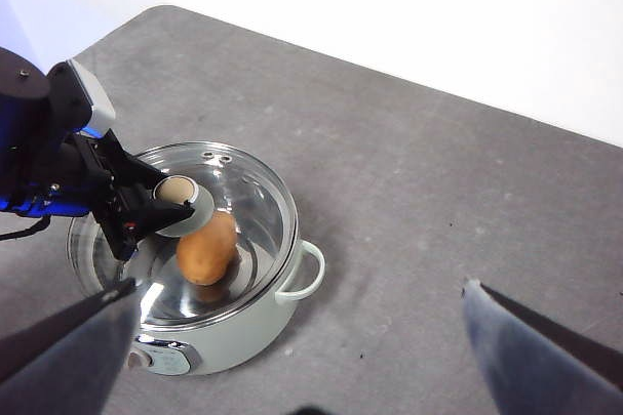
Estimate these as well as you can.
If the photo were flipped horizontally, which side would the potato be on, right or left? right
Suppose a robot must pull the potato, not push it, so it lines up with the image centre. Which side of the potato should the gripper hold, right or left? right
